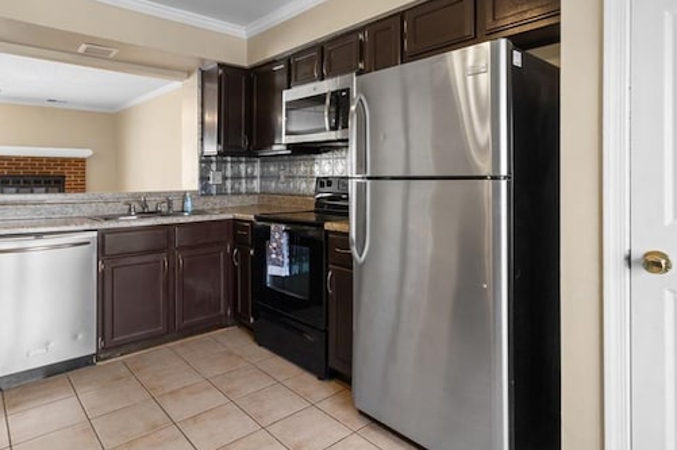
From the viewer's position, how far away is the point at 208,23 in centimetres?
356

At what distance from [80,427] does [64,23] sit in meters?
2.53

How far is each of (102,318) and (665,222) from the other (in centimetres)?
305

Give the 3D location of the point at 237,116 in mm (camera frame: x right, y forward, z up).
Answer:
(-909, 3814, 967)

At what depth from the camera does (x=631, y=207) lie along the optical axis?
139cm

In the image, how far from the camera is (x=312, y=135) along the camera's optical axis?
3.03 meters

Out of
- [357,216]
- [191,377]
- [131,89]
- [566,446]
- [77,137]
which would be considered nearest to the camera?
[566,446]

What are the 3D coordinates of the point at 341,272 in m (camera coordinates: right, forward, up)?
(0.01, 2.55, -0.27)

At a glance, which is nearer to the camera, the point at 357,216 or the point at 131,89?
the point at 357,216

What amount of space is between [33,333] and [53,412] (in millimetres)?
574

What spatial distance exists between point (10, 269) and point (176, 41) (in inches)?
81.4

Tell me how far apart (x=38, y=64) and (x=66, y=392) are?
158 inches

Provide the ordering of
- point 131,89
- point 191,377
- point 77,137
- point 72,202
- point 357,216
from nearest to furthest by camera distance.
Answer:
1. point 357,216
2. point 191,377
3. point 72,202
4. point 131,89
5. point 77,137

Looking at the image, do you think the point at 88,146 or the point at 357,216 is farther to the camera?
the point at 88,146

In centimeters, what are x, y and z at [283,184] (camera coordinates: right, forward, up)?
(-53, 409, 39)

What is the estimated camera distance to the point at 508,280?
1685 millimetres

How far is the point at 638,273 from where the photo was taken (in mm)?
1385

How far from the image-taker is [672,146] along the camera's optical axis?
1316 millimetres

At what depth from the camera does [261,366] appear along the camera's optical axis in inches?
114

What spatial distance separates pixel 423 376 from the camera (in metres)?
1.95

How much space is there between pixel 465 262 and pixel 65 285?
7.99ft

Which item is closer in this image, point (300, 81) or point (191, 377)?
point (191, 377)

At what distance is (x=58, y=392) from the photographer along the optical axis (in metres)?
2.52
